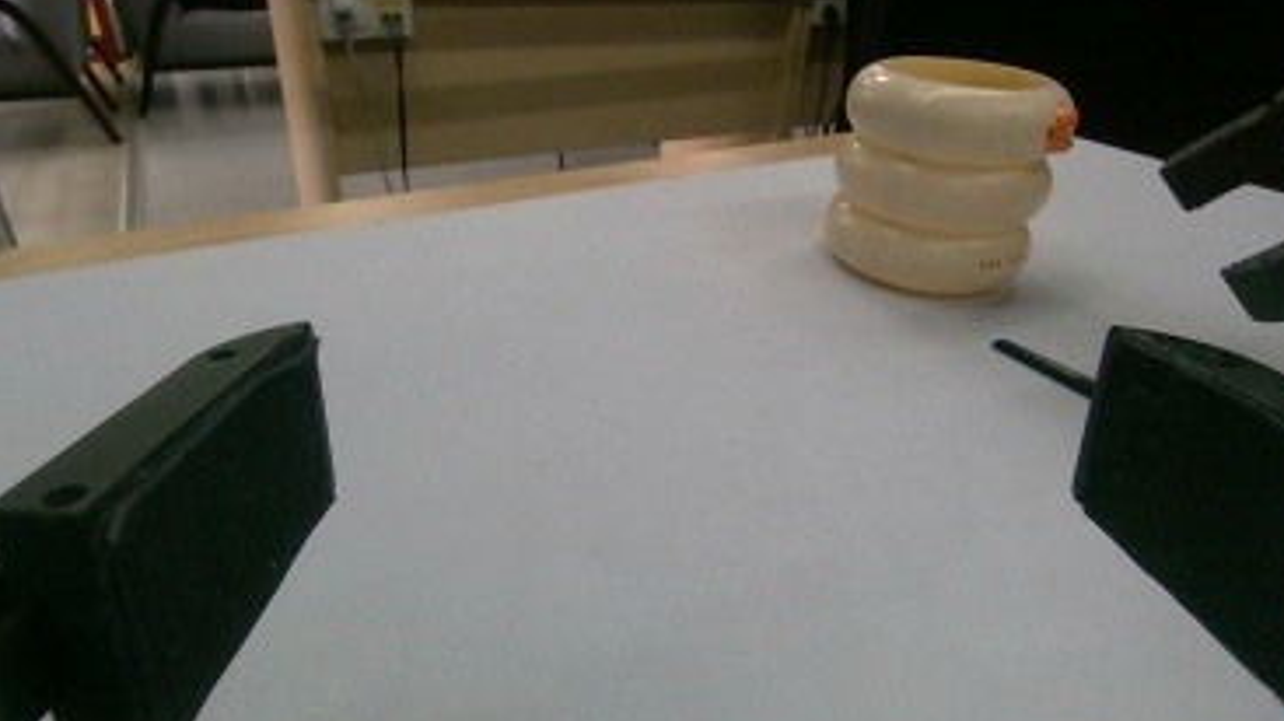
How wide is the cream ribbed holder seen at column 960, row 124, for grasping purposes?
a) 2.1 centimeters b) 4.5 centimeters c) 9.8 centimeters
c)

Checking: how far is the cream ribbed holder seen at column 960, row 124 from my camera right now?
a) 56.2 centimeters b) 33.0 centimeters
b)

